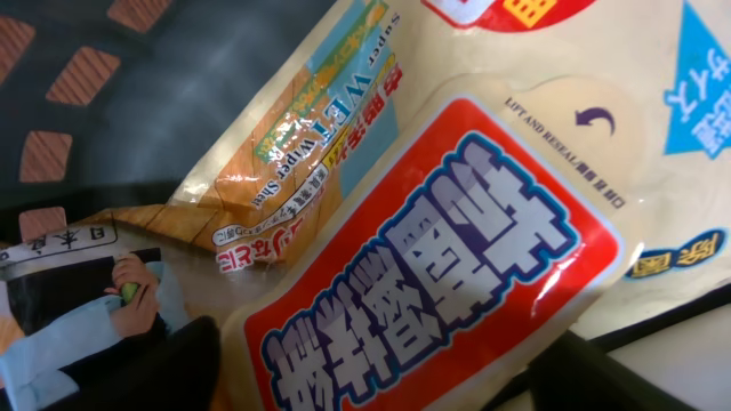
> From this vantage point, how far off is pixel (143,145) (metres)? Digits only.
0.135
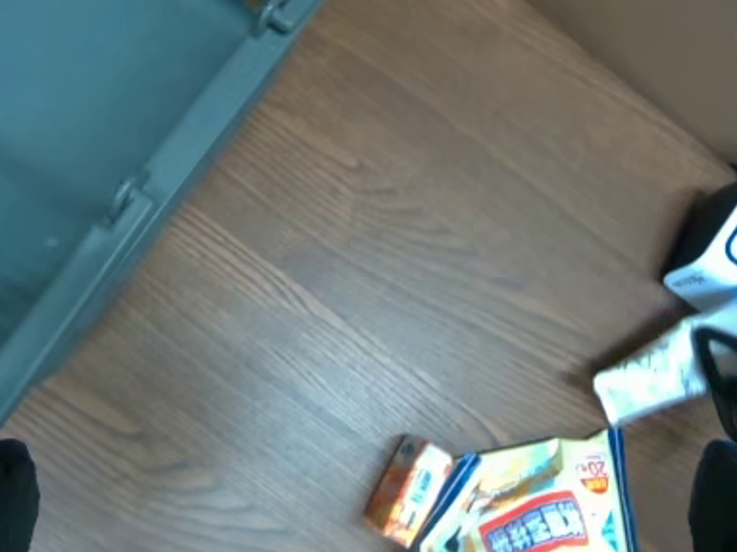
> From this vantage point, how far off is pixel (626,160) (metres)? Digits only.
0.630
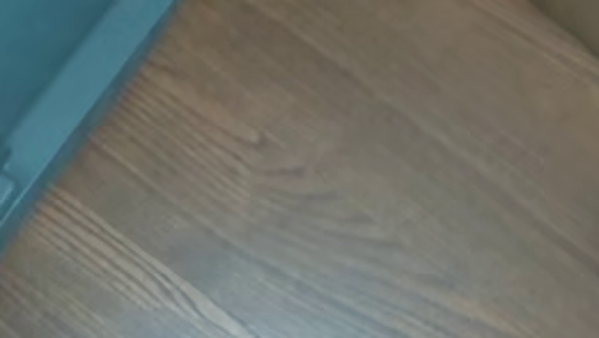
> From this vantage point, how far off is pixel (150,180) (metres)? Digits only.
0.527
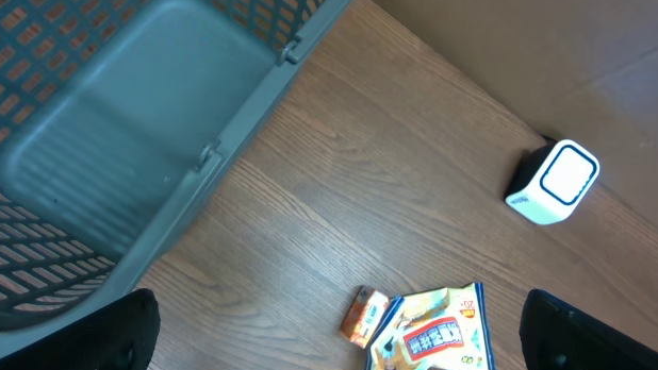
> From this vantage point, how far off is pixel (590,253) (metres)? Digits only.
0.622
